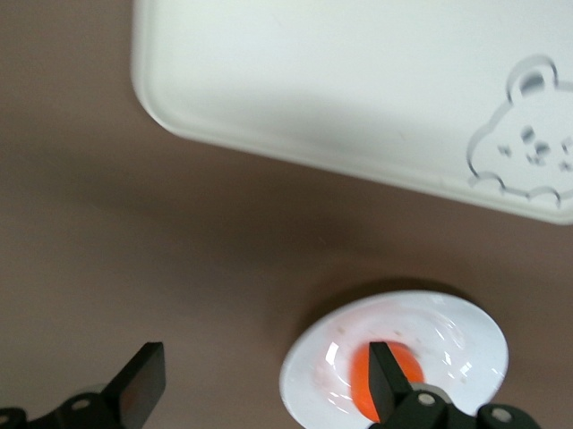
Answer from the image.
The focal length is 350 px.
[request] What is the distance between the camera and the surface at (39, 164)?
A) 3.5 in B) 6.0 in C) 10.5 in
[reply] C)
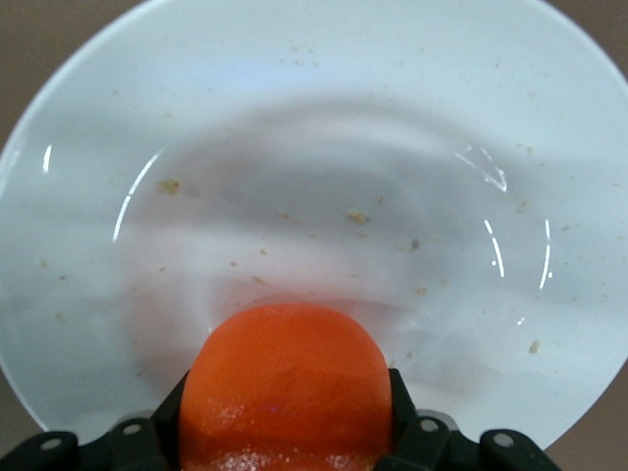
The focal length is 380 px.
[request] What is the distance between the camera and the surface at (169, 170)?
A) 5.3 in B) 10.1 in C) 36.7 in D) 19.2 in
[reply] A)
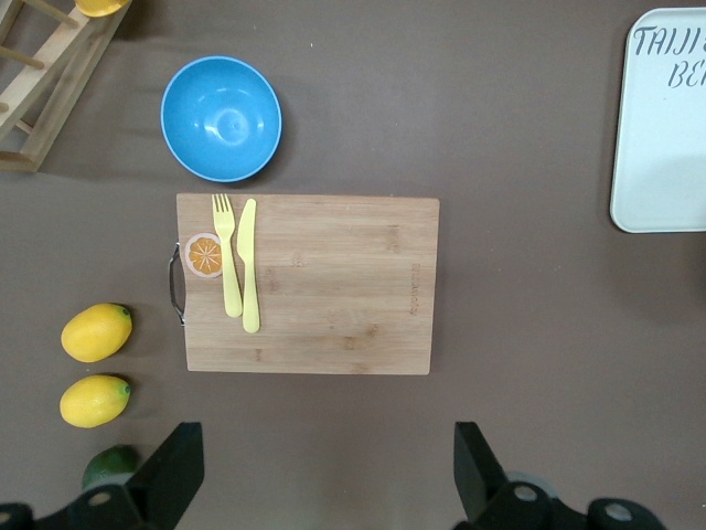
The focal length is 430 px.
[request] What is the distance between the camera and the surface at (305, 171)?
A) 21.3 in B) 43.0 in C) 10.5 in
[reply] A)
